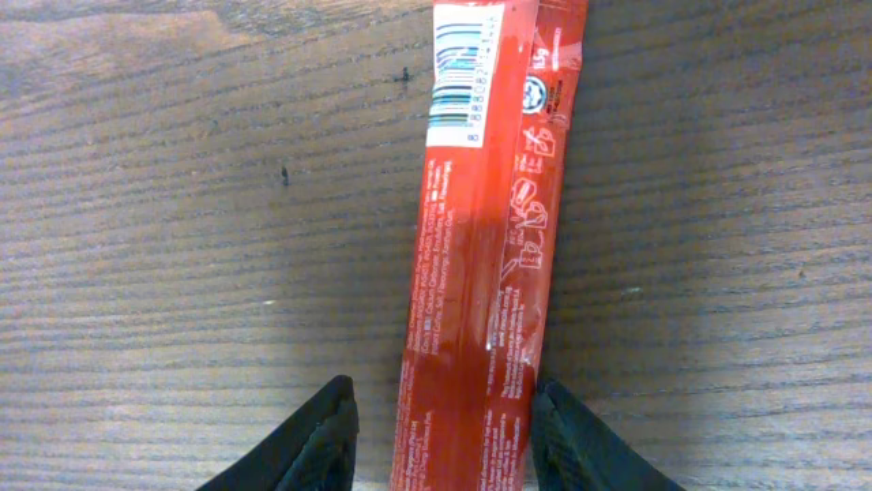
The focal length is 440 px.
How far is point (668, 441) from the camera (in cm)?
9.2
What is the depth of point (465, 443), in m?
0.09
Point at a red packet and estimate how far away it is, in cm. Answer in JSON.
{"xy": [507, 42], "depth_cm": 8.9}
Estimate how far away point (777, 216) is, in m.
0.09
